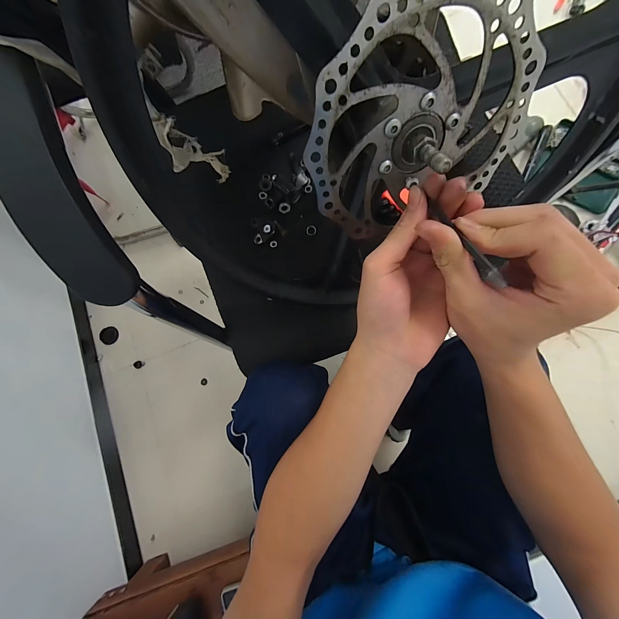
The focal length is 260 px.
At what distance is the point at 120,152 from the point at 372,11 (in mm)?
177

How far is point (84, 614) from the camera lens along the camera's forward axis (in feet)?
1.818

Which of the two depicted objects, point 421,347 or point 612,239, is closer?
point 421,347

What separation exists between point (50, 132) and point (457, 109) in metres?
0.270

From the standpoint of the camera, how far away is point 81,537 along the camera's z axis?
570 mm

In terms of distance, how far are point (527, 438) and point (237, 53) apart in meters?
0.401

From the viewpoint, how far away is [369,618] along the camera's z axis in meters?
0.258

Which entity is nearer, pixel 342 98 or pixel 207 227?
pixel 342 98

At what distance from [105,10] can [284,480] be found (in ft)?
1.137

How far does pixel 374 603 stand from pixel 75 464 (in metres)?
0.637

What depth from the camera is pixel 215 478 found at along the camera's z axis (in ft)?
2.714

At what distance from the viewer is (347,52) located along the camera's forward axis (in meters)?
0.139

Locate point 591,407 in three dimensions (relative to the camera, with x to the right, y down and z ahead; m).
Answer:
(0.780, 0.271, 0.726)

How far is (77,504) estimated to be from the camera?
0.565m

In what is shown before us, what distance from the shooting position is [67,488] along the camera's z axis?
0.536 metres

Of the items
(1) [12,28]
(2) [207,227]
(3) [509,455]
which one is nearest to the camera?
(1) [12,28]

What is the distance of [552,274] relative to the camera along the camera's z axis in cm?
13.4

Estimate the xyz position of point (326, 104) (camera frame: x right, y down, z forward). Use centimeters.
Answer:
(1.0, -12.1, 15.5)

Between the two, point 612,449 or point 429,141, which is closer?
point 429,141

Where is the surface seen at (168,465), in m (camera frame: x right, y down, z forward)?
(-0.418, 0.462, 0.776)

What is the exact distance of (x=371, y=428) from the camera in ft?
0.699

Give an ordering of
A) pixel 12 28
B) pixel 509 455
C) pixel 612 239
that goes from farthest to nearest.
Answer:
pixel 612 239
pixel 509 455
pixel 12 28

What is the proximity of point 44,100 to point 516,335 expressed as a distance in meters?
0.346
